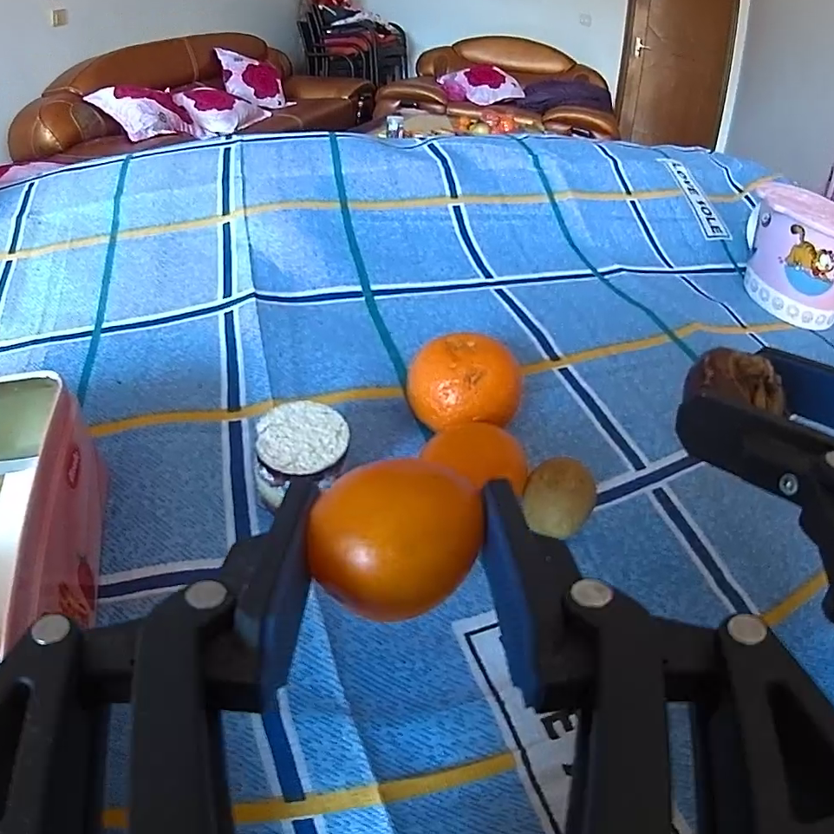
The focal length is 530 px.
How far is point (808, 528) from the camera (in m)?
0.09
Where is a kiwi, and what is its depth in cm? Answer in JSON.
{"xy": [559, 498], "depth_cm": 16.8}
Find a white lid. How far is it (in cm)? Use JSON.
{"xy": [299, 448], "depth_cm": 17.0}
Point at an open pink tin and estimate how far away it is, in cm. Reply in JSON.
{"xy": [72, 461], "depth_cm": 15.0}
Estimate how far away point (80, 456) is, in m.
0.16
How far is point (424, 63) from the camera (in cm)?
339.3
